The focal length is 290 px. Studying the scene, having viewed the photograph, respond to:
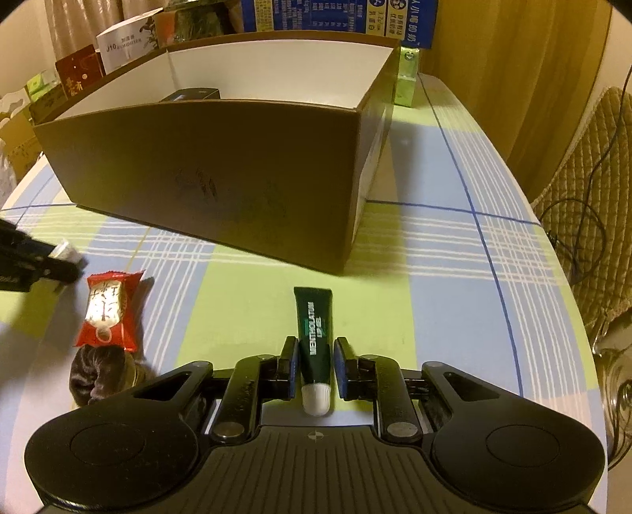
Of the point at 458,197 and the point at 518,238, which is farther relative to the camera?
the point at 458,197

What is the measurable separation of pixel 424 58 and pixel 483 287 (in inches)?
22.15

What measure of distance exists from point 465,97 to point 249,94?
19.86 inches

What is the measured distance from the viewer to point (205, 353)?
17.2 cm

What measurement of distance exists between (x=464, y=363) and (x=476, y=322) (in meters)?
0.03

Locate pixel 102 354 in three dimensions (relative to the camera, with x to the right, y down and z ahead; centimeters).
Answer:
(-12.0, 4.5, 13.1)

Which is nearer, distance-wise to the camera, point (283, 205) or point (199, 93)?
point (283, 205)

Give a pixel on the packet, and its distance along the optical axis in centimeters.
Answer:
(108, 312), 15.9 centimeters

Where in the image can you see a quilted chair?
(593, 221)

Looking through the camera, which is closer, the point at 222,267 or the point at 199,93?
the point at 222,267

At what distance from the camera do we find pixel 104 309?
6.26 inches

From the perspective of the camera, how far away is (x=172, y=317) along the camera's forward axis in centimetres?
18.6

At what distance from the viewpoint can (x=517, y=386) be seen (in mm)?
151

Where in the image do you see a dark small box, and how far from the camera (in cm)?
(189, 94), 31.8 cm

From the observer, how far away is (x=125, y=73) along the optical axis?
0.27 m

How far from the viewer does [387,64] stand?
154 millimetres

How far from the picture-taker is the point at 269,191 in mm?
161

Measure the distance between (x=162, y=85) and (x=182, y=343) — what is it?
39.8cm

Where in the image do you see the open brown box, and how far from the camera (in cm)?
(205, 174), 16.4 cm

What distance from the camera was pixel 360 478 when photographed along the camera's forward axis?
4.4cm

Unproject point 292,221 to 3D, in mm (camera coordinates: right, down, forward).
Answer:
(-14, -31, 176)
